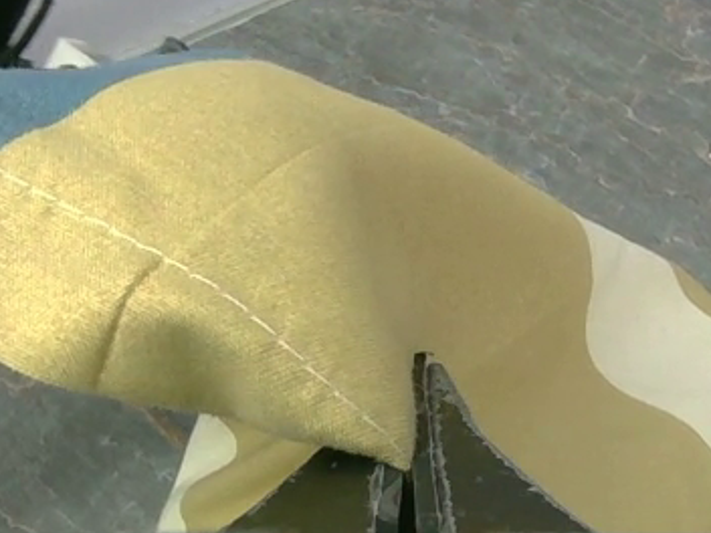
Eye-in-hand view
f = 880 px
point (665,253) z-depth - 0.522 metres
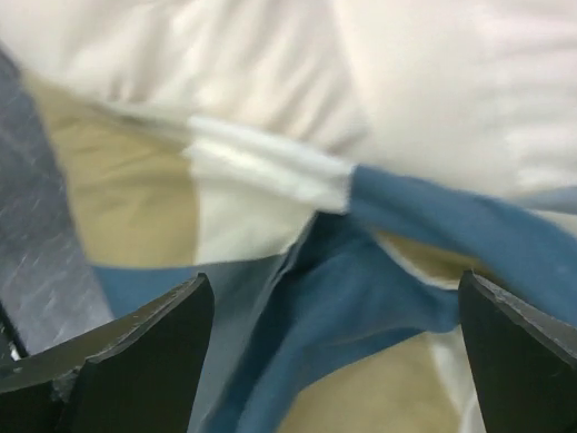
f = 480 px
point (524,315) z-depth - 0.101 metres
